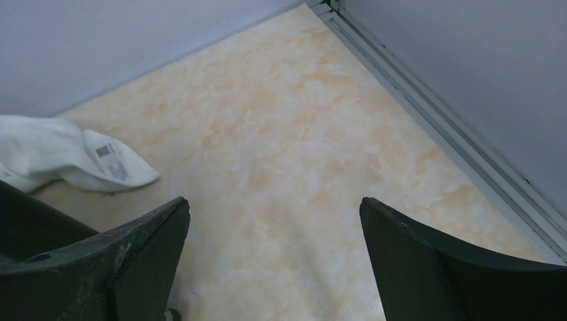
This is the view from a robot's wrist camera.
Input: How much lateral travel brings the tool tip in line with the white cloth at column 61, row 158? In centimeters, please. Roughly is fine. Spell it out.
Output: left: twenty-four centimetres
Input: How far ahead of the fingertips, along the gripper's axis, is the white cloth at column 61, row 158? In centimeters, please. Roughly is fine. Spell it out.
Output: thirteen centimetres
